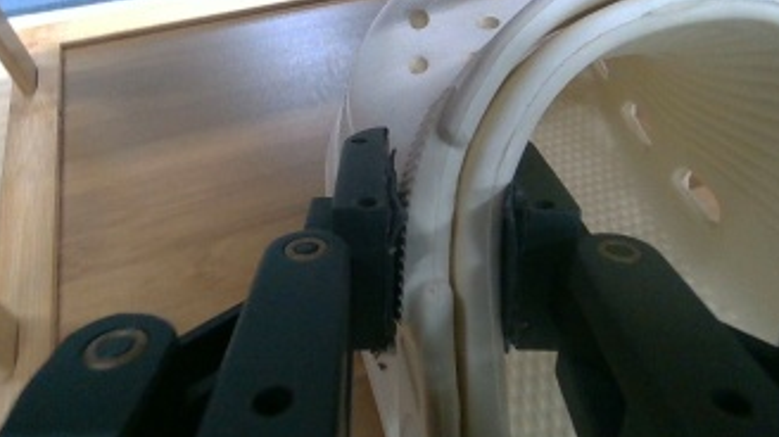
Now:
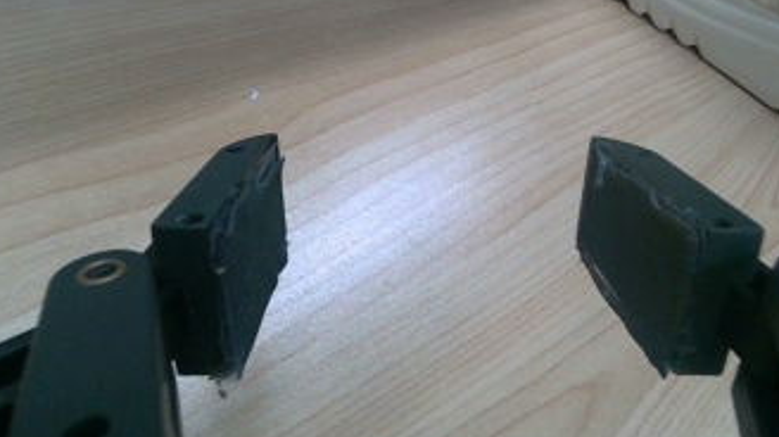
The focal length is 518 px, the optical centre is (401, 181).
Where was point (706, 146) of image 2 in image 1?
out of view
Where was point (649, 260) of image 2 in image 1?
on the gripper
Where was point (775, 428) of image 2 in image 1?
on the gripper
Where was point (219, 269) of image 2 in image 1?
on the gripper
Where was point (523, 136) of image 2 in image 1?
out of view
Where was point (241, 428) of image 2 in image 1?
out of view
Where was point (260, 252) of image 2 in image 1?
on the gripper
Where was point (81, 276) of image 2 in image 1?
on the gripper
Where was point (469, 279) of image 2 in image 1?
out of view
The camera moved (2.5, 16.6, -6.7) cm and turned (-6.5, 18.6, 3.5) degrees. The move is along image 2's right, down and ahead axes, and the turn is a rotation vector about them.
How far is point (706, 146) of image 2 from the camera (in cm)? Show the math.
In image 1: out of view, so can't triangulate
Depth by eye ≈ 24.0 cm
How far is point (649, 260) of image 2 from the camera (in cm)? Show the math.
In image 1: it moves with the camera, so can't triangulate
Depth by eye ≈ 8.7 cm
